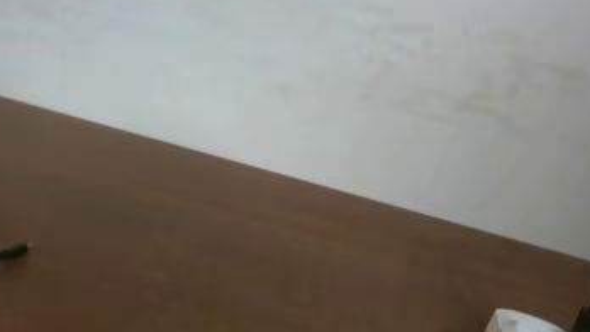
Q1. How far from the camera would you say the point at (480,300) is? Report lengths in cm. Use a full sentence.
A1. From where the picture was taken, the point at (480,300) is about 50.9 centimeters away.

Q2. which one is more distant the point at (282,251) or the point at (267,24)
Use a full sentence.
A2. Of the point at (282,251) and the point at (267,24), the one sitting further away is the point at (267,24).

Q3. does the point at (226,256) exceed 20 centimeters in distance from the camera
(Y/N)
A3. Y

